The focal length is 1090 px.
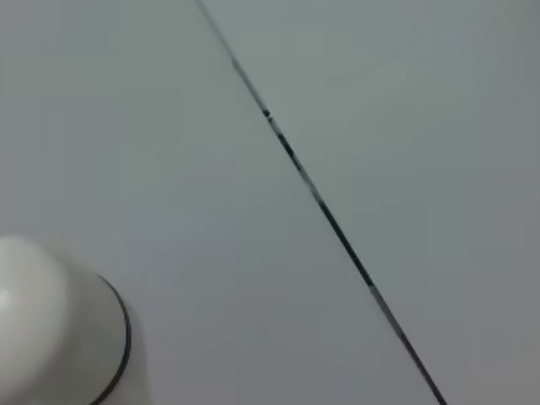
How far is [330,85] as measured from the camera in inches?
31.84

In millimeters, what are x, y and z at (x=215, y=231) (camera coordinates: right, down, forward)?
(-41, 21, 807)

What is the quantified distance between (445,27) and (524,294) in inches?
8.48

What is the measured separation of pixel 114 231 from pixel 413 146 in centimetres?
23.3

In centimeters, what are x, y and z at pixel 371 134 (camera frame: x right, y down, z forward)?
(7.7, -5.1, 82.0)

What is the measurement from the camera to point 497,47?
826 millimetres

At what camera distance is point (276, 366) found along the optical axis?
827 mm

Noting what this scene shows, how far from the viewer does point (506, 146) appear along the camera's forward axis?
2.747 ft

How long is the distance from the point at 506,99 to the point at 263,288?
234mm

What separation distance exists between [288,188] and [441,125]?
0.414ft

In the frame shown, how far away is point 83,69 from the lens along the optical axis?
782 mm

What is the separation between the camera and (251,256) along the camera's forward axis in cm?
81.4

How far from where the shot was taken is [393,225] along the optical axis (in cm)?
83.1

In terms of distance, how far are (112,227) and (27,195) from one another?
0.214 ft

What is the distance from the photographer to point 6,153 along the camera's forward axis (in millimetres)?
783

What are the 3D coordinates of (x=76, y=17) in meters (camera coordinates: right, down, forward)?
(-0.140, -0.134, 0.777)

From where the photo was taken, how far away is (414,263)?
2.747 ft

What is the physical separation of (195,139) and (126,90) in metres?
0.061
